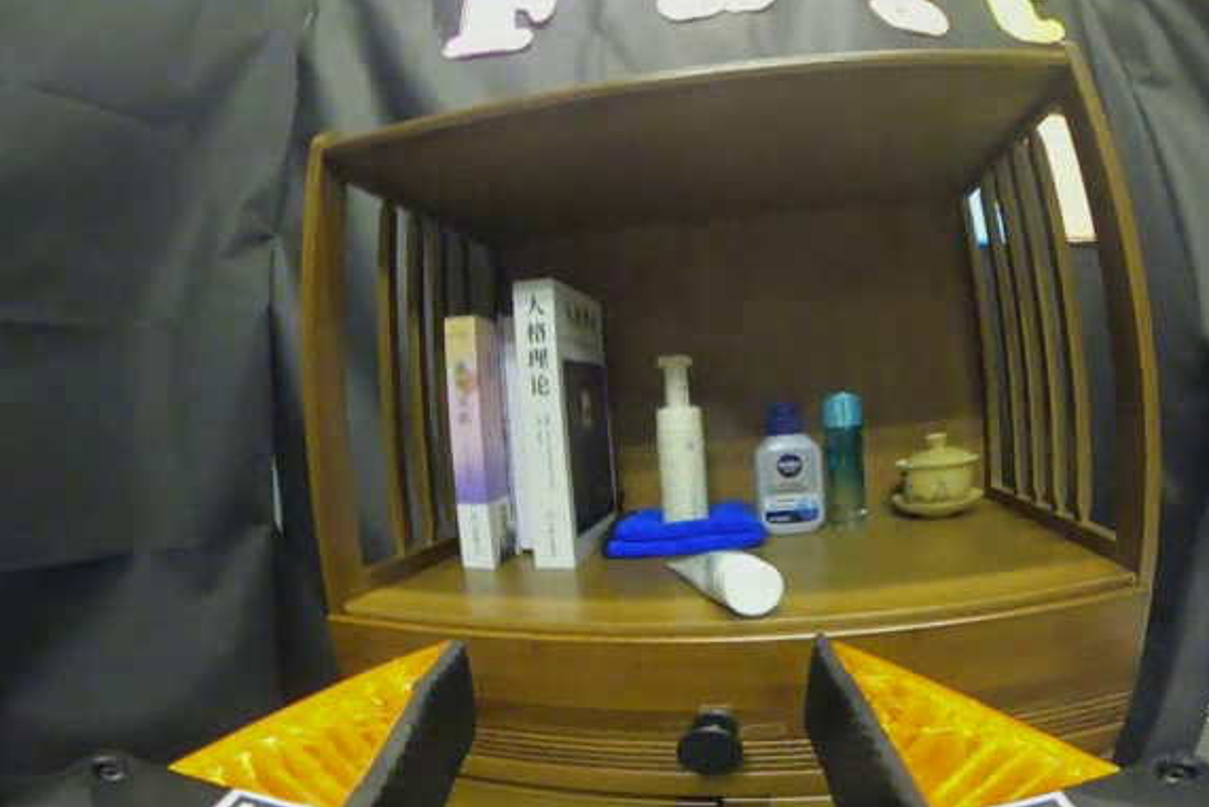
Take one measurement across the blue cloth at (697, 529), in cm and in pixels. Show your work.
Physical size ~ 13.0 cm
Endpoints: (609, 537), (761, 524)
Size in the image = sqrt((761 - 609)**2 + (537 - 524)**2) = 153 px
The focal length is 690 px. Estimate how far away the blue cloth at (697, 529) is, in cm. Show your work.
Distance = focal length * physical size / size in the image = 690 * 13.0 / 153 = 58.6 cm
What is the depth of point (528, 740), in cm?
38.8
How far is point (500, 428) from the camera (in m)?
0.58
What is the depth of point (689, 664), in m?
0.38
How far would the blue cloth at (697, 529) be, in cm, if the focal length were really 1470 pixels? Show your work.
Distance = focal length * physical size / size in the image = 1470 * 13.0 / 153 = 124.9 cm
